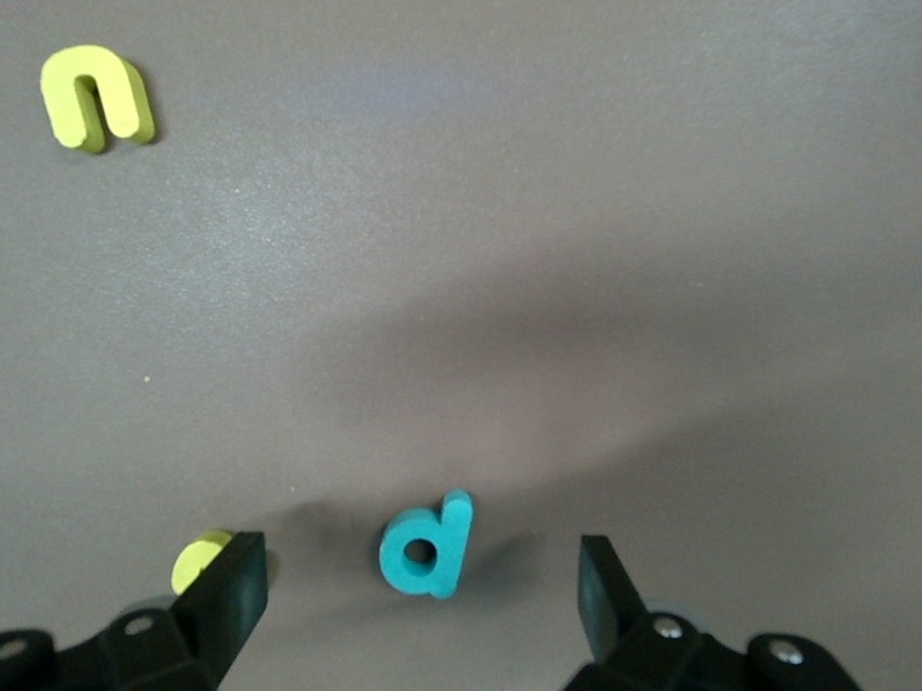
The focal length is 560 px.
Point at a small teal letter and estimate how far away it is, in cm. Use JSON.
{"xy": [434, 576], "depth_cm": 16.5}
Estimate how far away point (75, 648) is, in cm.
10.8
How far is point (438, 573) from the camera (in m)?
0.165
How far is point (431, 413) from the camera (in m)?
0.165
